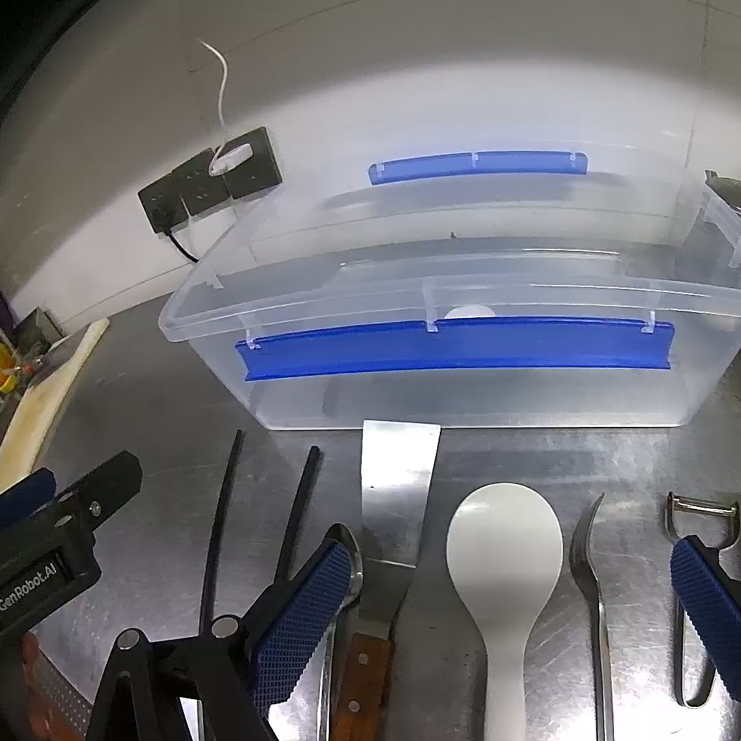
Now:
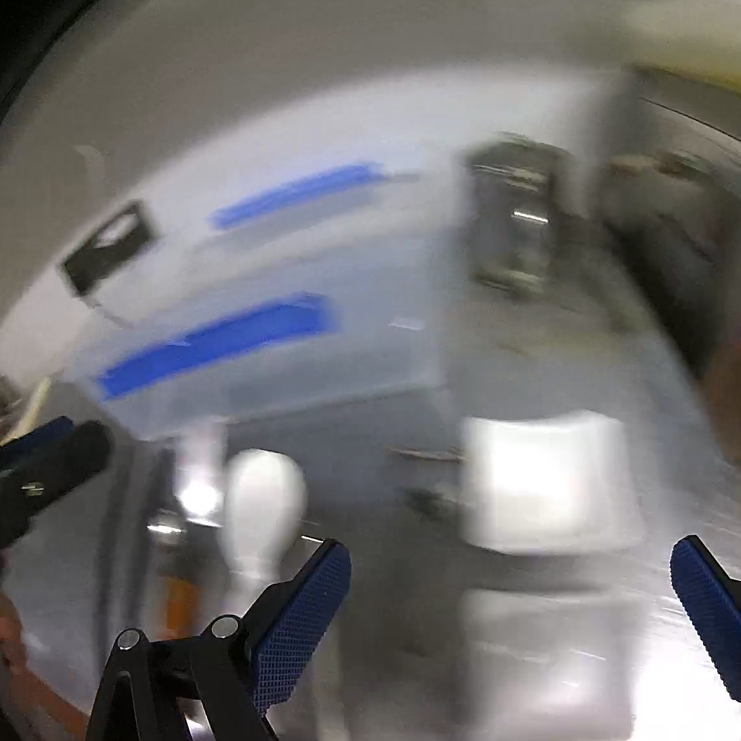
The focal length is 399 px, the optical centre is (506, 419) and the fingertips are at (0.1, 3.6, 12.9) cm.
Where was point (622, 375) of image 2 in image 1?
out of view
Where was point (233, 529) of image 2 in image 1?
[450, 575]
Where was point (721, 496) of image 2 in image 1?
out of view
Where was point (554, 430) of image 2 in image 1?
out of view
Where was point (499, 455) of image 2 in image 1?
out of view
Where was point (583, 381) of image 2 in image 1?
out of view
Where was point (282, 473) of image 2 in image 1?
[538, 513]
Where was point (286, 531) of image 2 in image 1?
[548, 584]
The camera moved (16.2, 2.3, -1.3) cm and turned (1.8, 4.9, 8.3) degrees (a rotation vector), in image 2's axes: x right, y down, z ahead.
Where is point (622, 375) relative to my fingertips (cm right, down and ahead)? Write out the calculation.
Same point in image 1: out of view, so can't triangulate
Depth by eye ≈ 30.1 cm
Right of the camera ≈ 9.1 cm
Down from the camera ≈ -3.4 cm
From the fingertips = (right, down, depth) - fingertips = (9.1, -3.4, 30.1) - (0.1, 3.6, 12.9) = (9.0, -7.0, 17.2) cm
Between the fingers? no
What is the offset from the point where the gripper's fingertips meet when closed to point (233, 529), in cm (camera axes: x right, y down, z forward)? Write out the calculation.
Same point in image 1: (450, 575)
Lens distortion: too large to triangulate
Depth by eye ≈ 22.5 cm
Right of the camera ≈ -19.3 cm
Down from the camera ≈ 7.8 cm
From the fingertips = (right, down, depth) - fingertips = (-19.3, 7.8, 22.5) - (0.1, 3.6, 12.9) = (-19.4, 4.2, 9.6) cm
Between the fingers? no
